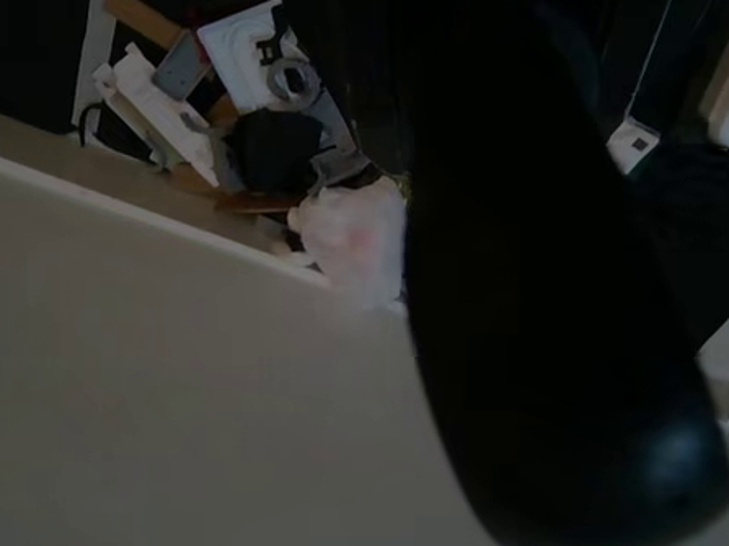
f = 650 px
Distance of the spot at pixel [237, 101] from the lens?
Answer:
About 31.4 inches.
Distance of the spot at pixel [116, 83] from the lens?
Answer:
About 32.2 inches.
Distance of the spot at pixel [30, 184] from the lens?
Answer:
About 31.7 inches.
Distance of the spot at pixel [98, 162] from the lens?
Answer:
About 34.2 inches.
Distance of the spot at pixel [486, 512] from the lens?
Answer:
About 2.4 inches.
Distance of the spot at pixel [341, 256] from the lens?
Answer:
About 31.4 inches.
